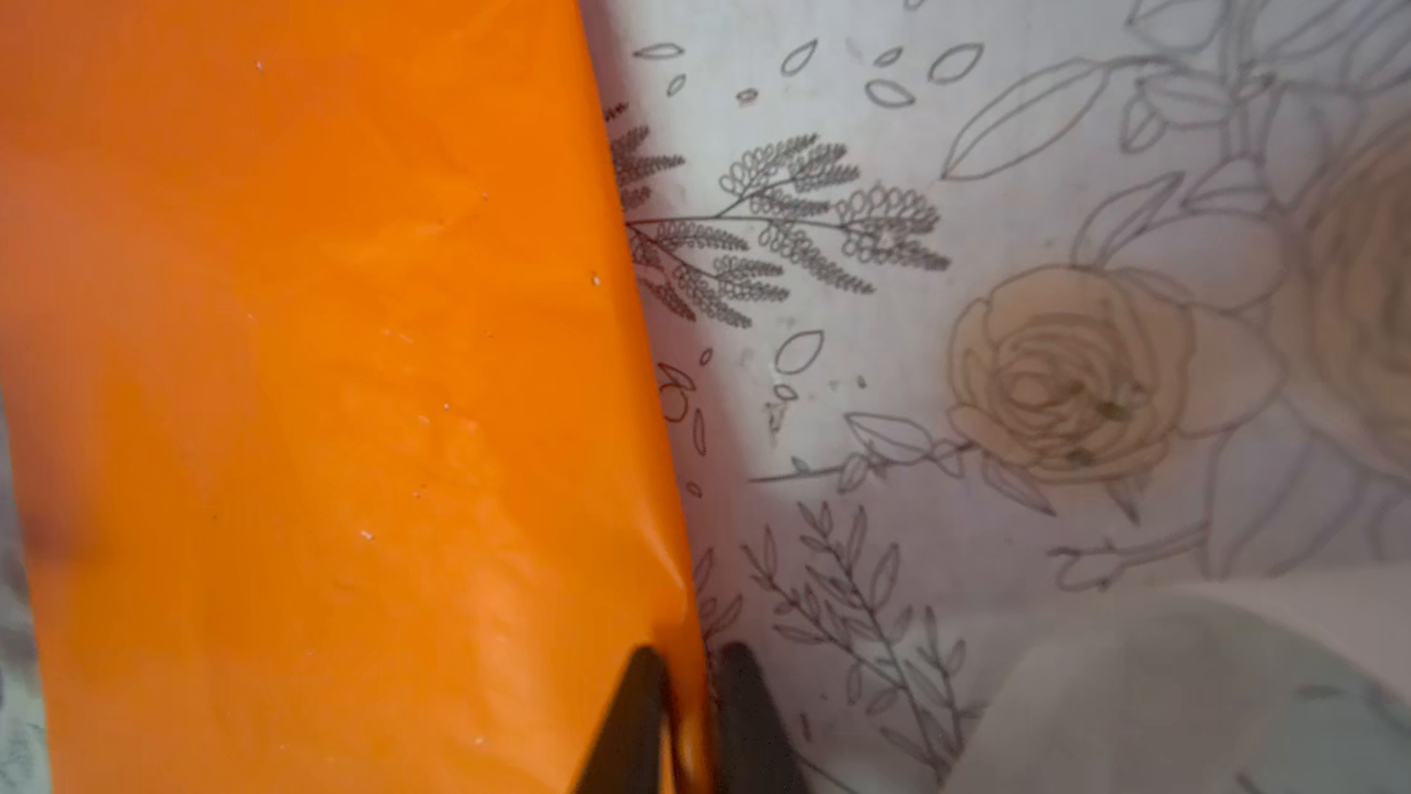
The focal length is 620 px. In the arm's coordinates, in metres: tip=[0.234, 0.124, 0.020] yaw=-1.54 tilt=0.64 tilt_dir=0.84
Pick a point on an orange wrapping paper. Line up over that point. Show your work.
Orange wrapping paper: pixel (269, 132)
Where the gripper would land: (695, 673)
Gap right in the picture ≈ -0.101 m
Gap up in the picture ≈ 0.090 m
Picture right, in the arm's axes = (cos(yaw), sin(yaw)) = (cos(-1.54), sin(-1.54)) = (0.031, -1.000)
Picture up, in the arm's axes = (-sin(yaw), cos(yaw)) = (1.000, 0.031)
Move = gap right × picture right + gap up × picture up = -0.101 × (0.031, -1.000) + 0.090 × (1.000, 0.031) = (0.087, 0.104) m
Target = tip + move = (0.234, 0.124) + (0.087, 0.104) = (0.321, 0.228) m
Length of the move = √(0.087² + 0.104²) = 0.136 m
Lined up before the move (within 0.02 m)? 0.136 ≥ 0.02, so no
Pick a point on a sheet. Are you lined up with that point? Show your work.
Sheet: pixel (1091, 97)
Where the gripper would land: (695, 673)
Gap right in the picture ≈ 0.051 m
Gap up in the picture ≈ 0.077 m
Picture right, in the arm's axes = (cos(yaw), sin(yaw)) = (cos(-1.54), sin(-1.54)) = (0.031, -1.000)
Picture up, in the arm's axes = (-sin(yaw), cos(yaw)) = (1.000, 0.031)
Move = gap right × picture right + gap up × picture up = 0.051 × (0.031, -1.000) + 0.077 × (1.000, 0.031) = (0.079, -0.049) m
Target = tip + move = (0.234, 0.124) + (0.079, -0.049) = (0.313, 0.075) m
Length of the move = √(0.079² + (-0.049)²) = 0.093 m
Lined up (within 0.02 m)? 0.093 ≥ 0.02, so no
